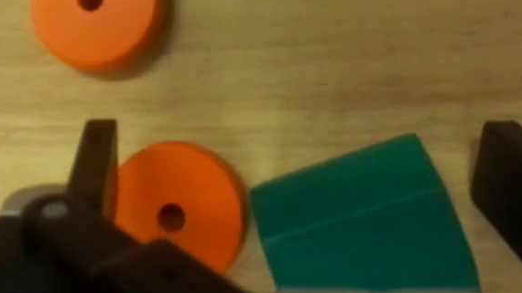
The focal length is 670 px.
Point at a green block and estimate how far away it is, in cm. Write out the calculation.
Location: (368, 227)
Endpoints: (270, 272), (454, 211)
Size in the image = √((454 − 270)² + (272 − 211)²) = 194 px
Actual size ≈ 3.9 cm
Depth = focal length × actual size ÷ size in the image = 670 × 3.9 ÷ 194 = 13.5 cm
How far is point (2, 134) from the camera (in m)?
0.189
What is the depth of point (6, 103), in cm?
18.9
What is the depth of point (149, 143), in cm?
18.0
